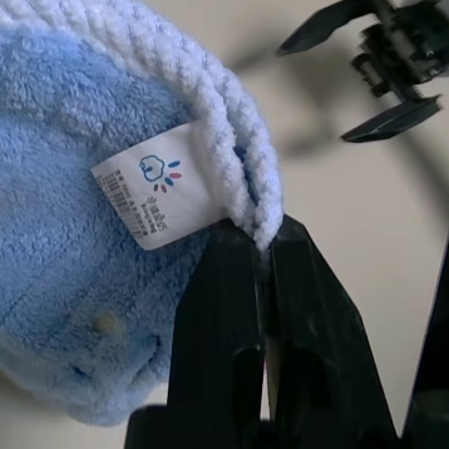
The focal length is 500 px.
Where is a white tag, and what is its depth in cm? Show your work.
Position in the image: (154, 183)
Edge pixels: (140, 143), (183, 236)
Size in the image = √((183 − 140)² + (236 − 143)²) = 102 px
True size ≈ 2.4 cm
Depth = focal length × true size ÷ size in the image = 500 × 2.4 ÷ 102 = 11.8 cm
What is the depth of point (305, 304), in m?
0.085
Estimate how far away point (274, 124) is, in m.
0.373
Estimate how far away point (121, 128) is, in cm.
11.3
